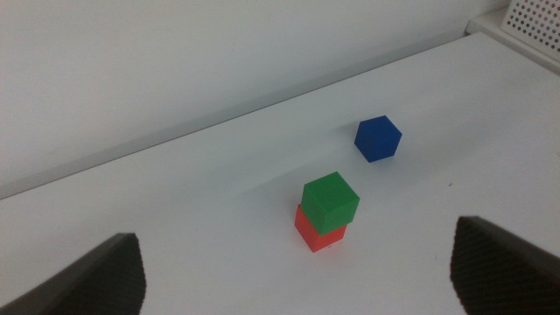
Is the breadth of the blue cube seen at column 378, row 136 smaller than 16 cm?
yes
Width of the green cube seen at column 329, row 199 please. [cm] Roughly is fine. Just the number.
7
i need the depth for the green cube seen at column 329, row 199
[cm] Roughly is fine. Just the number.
47
